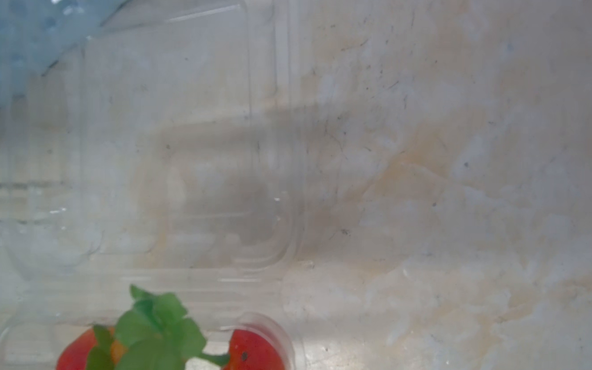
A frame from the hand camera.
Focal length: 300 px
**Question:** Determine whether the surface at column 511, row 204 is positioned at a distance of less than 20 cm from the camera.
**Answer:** yep

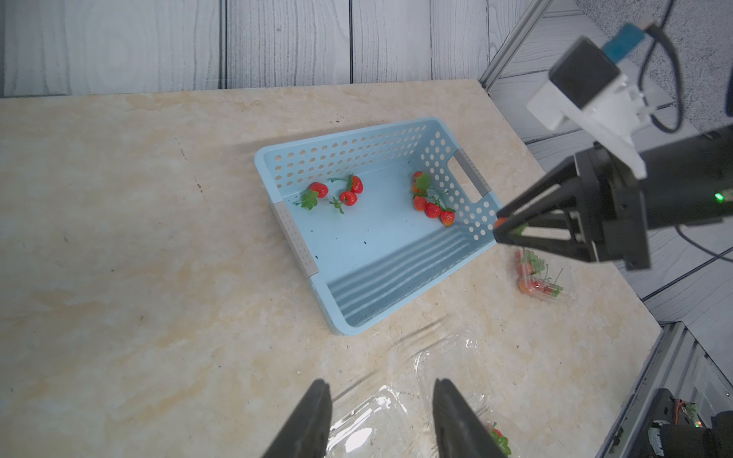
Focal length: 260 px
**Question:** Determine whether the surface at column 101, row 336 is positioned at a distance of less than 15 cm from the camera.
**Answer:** nope

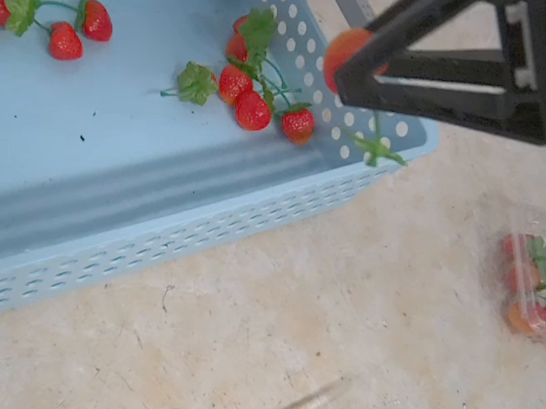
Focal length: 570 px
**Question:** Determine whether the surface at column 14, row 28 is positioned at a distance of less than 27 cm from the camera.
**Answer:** nope

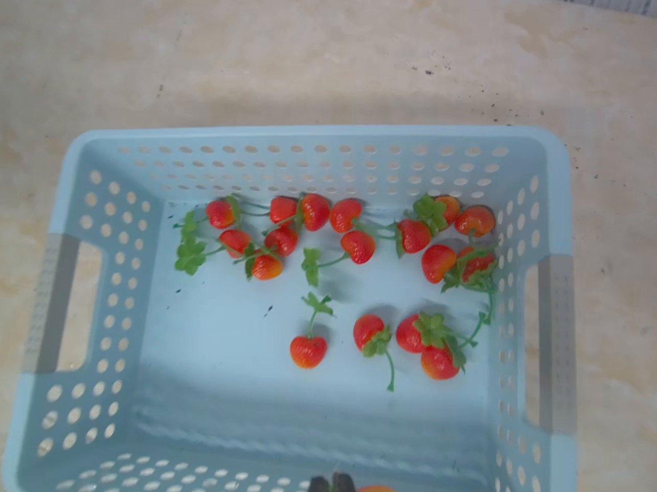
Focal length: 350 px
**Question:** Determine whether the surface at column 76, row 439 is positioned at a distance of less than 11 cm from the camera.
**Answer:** nope

